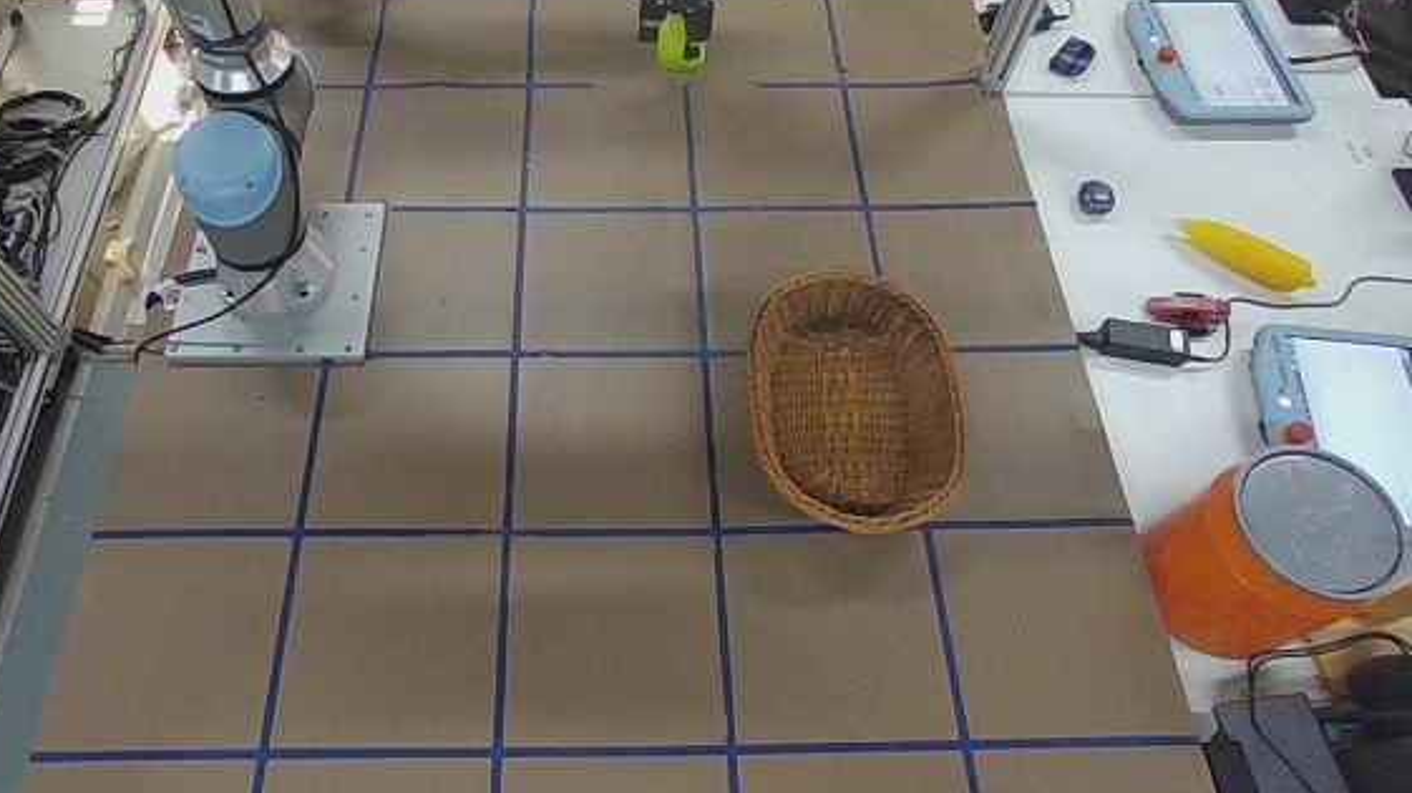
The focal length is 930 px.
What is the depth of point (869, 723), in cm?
95.5
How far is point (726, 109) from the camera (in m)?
1.40
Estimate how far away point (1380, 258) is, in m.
1.34
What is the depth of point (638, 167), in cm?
134.2
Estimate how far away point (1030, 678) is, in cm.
97.7
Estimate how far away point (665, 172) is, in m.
1.34
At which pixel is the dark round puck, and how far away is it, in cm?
(1093, 197), 138.7 cm
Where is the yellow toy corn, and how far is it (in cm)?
(1244, 253), 130.4 cm
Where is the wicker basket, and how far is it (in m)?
(857, 386), 1.136 m
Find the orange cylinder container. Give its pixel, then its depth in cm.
(1269, 555), 90.8 cm
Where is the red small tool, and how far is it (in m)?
(1186, 310), 1.274 m
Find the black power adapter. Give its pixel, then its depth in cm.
(1118, 338), 125.7 cm
